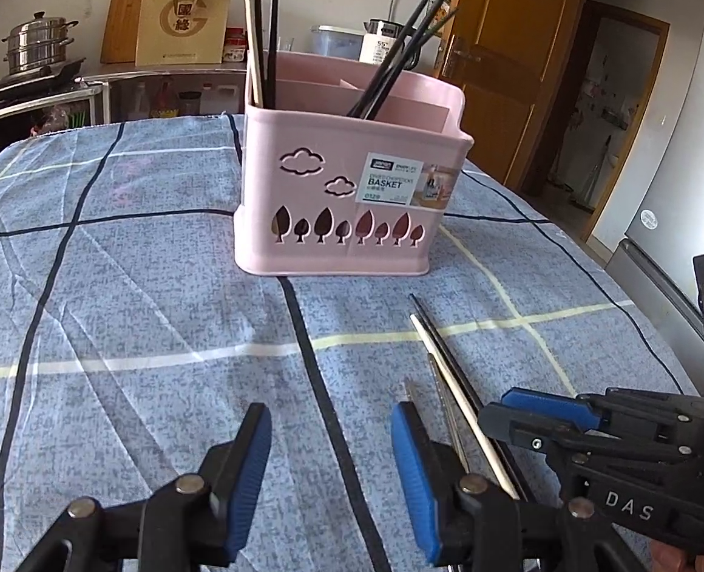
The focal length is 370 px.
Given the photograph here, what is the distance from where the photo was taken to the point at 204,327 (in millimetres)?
194

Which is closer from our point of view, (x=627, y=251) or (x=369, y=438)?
(x=369, y=438)

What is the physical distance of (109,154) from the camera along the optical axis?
0.355 metres

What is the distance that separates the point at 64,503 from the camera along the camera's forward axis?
0.099 meters

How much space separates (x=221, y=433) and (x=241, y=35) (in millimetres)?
1542

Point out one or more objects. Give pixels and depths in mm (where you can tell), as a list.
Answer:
- wooden door (511, 51): 1261 mm
- pink chopstick basket (347, 191): 227 mm
- steel pot (40, 50)
- fridge (699, 155)

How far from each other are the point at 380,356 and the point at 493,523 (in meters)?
0.147

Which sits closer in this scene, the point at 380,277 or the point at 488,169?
the point at 380,277

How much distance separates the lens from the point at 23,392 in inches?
5.05

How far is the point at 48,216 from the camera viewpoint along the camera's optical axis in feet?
0.798

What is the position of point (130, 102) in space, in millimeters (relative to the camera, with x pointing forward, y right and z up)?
(1120, -823, 723)

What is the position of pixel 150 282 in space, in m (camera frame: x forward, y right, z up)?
(0.211, -0.126, 0.004)

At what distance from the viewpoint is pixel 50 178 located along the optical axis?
296mm

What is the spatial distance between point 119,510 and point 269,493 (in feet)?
0.262

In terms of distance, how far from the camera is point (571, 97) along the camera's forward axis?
8.370ft

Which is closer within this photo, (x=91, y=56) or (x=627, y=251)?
(x=627, y=251)

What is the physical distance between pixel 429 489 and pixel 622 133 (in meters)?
4.291

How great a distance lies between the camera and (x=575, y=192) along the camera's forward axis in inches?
127.92
